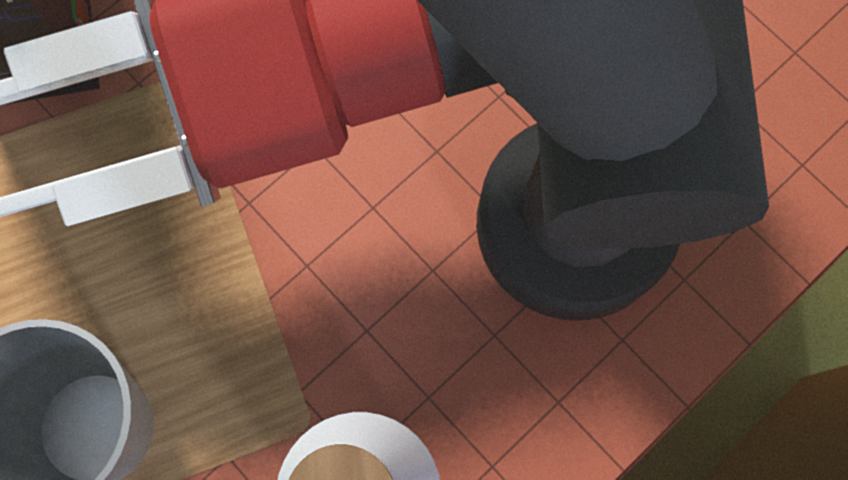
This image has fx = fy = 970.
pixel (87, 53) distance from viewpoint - 382 millimeters
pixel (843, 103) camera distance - 536 millimeters
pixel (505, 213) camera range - 482 millimeters
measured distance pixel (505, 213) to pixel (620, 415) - 119 millimeters
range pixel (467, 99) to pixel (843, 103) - 209 millimeters
